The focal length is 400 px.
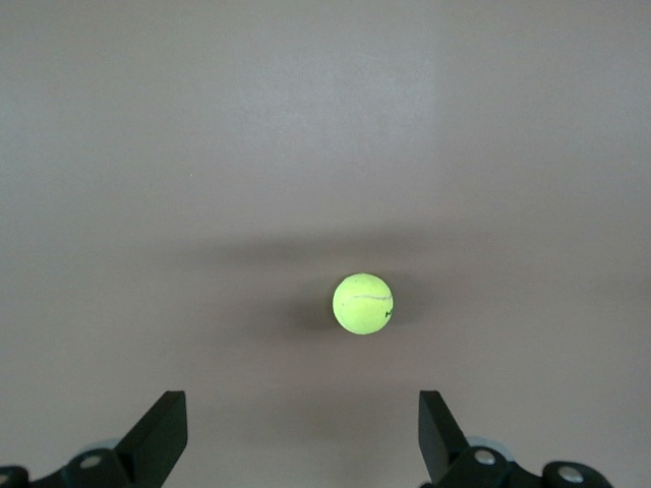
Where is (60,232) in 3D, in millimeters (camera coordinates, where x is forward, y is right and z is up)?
(443, -304, 18)

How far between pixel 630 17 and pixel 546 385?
16.53 inches

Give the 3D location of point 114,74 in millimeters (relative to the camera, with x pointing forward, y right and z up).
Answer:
(409, -224, 182)

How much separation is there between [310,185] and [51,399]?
417 mm

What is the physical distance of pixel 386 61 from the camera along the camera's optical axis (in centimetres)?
40.9

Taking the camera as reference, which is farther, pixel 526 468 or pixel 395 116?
pixel 526 468

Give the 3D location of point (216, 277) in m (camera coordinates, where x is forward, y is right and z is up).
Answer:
(0.456, -0.130, -0.033)

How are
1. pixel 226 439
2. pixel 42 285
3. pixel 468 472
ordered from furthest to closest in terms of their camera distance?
pixel 226 439 > pixel 42 285 > pixel 468 472

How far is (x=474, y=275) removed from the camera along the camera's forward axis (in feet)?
1.507

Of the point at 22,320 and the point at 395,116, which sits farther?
the point at 22,320

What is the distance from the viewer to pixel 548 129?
426mm

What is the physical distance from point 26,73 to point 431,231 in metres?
0.463

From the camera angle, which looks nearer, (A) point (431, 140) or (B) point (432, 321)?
(A) point (431, 140)

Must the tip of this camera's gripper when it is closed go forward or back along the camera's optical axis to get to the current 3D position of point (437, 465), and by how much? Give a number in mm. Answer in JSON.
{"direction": "back", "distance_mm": 40}

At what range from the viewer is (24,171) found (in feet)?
1.405

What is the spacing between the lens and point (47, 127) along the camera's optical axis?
1.374ft

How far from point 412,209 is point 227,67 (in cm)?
24.9

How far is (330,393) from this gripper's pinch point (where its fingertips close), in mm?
346

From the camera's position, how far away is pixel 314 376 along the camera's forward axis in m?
0.484

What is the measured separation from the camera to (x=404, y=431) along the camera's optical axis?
19.73 inches

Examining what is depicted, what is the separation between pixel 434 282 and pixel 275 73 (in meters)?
0.290

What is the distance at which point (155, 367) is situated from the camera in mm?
478

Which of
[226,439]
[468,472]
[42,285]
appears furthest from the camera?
[226,439]

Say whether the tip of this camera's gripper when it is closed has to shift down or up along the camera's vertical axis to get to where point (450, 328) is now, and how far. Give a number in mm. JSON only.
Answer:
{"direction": "down", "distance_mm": 35}

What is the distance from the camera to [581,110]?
422 mm

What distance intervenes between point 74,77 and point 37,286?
0.786 ft

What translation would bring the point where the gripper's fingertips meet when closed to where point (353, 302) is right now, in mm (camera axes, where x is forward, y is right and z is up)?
(245, 36, 6)
